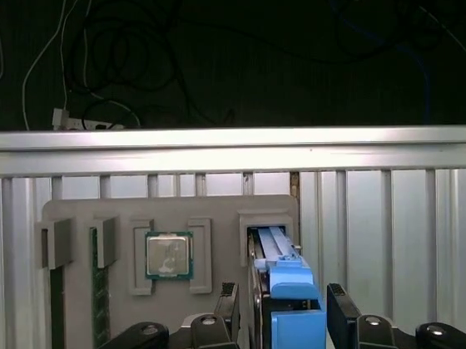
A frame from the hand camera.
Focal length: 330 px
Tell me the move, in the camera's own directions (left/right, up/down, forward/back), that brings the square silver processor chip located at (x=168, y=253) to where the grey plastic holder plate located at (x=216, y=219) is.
right 35 mm, up 24 mm, forward 13 mm
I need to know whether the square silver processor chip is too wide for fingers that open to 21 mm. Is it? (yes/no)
yes
